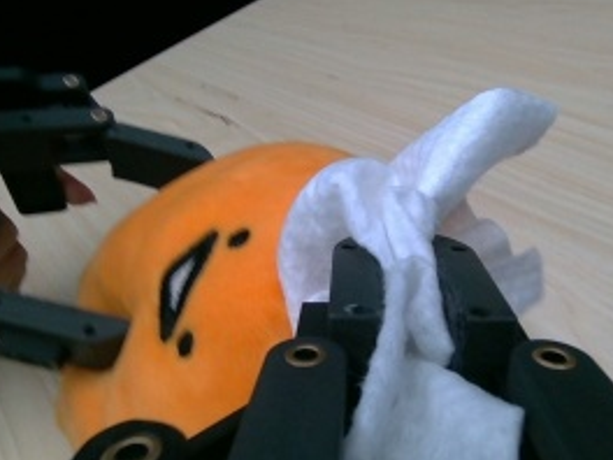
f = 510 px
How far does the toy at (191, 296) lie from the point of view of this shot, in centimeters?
about 12.1 cm
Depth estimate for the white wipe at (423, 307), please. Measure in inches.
about 3.3 in
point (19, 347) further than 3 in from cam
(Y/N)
Y
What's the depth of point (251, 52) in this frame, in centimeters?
about 46.6 cm
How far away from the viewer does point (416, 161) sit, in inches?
about 4.9 in
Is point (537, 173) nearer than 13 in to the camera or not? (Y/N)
Y
